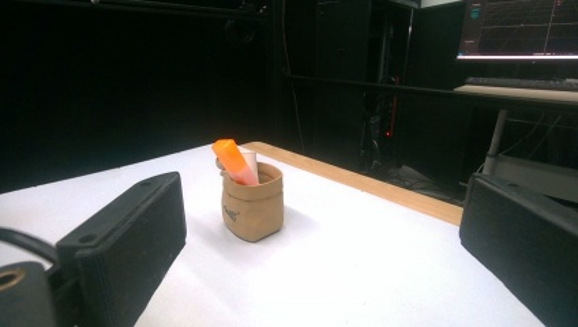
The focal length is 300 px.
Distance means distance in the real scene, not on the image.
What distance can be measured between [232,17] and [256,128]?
1.833ft

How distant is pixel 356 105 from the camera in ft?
5.332

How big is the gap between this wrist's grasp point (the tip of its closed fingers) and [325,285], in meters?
0.221

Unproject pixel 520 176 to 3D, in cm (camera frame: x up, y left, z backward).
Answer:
(-5.7, -111.8, -142.1)

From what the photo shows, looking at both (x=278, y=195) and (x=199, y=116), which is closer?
(x=278, y=195)

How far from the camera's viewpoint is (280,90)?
1.556 metres

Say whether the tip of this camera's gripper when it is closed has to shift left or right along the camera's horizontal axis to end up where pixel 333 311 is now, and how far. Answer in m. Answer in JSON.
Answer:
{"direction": "right", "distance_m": 0.031}

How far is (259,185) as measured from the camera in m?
0.337

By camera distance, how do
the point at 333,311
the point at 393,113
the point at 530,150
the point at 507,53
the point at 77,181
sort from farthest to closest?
the point at 393,113 > the point at 530,150 > the point at 507,53 > the point at 77,181 > the point at 333,311

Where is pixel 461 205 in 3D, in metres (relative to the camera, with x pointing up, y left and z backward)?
(-0.241, -1.025, -1.753)

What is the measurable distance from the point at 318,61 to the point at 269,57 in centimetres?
25.3

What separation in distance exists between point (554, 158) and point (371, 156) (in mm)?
981

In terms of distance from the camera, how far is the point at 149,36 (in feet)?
3.796

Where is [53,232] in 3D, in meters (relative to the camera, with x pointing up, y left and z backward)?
(-0.087, 0.302, -0.376)

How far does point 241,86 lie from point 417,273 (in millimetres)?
1343

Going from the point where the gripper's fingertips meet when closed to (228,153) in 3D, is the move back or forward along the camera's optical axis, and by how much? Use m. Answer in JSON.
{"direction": "forward", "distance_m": 0.204}

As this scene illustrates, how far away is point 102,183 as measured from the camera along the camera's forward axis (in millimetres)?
516

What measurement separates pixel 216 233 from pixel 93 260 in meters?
0.338

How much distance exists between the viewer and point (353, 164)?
174.0cm

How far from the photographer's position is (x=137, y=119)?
46.95 inches

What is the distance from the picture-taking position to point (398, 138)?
85.39 inches

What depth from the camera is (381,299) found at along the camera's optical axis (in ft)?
0.930

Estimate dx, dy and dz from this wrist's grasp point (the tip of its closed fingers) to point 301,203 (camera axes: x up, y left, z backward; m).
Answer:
(-0.052, -0.010, -0.344)

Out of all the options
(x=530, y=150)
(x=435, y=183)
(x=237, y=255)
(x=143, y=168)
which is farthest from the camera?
(x=435, y=183)

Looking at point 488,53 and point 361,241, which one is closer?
point 361,241

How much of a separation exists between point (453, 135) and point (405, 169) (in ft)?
2.020

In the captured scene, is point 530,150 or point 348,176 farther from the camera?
point 530,150
